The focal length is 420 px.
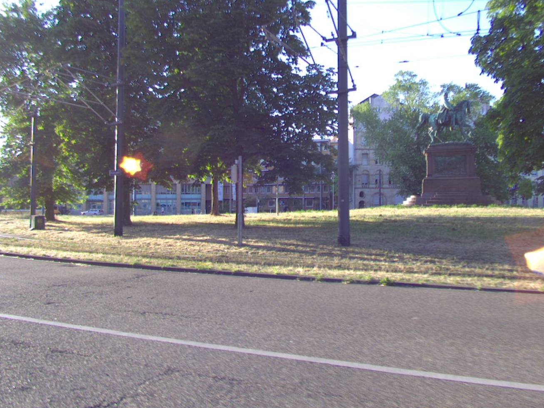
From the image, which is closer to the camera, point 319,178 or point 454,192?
point 319,178

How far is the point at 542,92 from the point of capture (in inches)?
755

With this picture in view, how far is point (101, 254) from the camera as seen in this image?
1377cm

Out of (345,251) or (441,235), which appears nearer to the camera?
(345,251)

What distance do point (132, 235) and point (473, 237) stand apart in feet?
48.9

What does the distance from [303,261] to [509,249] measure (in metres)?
6.06

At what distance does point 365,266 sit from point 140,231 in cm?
1518

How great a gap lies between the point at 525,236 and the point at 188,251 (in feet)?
39.8

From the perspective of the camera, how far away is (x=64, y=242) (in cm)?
1956

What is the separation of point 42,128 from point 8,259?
736 inches

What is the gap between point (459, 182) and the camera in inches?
1486

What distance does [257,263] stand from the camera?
11507 millimetres

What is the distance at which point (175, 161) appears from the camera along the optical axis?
64.0ft

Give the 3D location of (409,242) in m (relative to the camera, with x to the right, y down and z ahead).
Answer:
(4.73, 1.28, 14.26)

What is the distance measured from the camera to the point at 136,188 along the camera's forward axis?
24.2m

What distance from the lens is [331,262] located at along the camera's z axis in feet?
37.9

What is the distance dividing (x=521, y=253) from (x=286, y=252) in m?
6.84

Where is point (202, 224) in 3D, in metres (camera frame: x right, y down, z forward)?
(-4.30, 1.22, 26.04)

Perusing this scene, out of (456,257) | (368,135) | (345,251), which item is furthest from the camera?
(368,135)

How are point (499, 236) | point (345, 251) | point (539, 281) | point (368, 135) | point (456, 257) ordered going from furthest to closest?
point (368, 135) → point (499, 236) → point (345, 251) → point (456, 257) → point (539, 281)

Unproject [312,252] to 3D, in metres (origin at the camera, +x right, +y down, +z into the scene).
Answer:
(1.30, 1.51, 13.25)

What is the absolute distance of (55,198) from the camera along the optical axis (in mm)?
30098
